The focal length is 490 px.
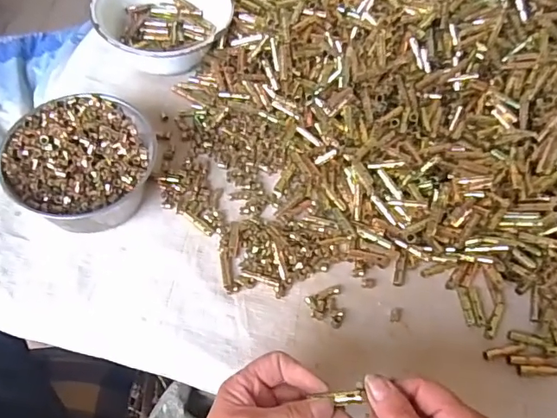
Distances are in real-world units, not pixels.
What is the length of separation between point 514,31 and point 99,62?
520 millimetres

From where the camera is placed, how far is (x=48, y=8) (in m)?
1.669

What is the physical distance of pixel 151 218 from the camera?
1.756 ft

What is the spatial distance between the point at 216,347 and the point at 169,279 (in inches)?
3.42

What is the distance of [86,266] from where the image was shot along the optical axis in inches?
19.33

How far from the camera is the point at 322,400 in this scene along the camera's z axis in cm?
35.4

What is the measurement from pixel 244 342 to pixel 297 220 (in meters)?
0.148

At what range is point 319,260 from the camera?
0.520 meters

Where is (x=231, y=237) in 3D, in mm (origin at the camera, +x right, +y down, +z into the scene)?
(-52, 31, 524)

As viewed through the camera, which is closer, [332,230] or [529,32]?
[332,230]

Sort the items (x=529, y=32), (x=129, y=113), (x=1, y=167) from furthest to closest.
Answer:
1. (x=529, y=32)
2. (x=129, y=113)
3. (x=1, y=167)

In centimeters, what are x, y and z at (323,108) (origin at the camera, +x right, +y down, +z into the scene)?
(5.1, -12.0, 61.1)

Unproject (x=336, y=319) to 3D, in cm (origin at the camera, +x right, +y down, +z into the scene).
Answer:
(5.4, 10.8, 48.2)

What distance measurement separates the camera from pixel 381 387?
0.350 metres

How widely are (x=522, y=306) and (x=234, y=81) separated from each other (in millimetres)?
408

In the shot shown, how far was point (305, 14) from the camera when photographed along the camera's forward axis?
64.5 cm

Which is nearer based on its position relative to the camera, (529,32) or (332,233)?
(332,233)

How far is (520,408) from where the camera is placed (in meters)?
0.468

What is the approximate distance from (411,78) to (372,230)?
206 millimetres

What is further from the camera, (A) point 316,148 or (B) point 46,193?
(A) point 316,148

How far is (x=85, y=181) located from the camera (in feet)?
1.622

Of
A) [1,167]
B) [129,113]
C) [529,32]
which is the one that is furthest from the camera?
[529,32]

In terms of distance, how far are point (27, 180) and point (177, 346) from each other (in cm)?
23.0
